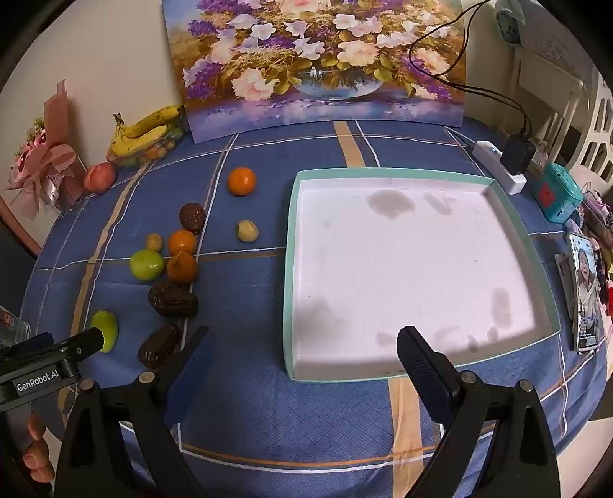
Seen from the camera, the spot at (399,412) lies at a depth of fifteen centimetres.
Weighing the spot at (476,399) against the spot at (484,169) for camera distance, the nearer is the spot at (476,399).
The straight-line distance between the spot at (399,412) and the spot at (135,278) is thirty-three centimetres.
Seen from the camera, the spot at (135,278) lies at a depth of twenty-five centimetres.
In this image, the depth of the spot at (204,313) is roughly twenty-two centimetres.
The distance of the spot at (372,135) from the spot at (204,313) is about thirty-eight centimetres.
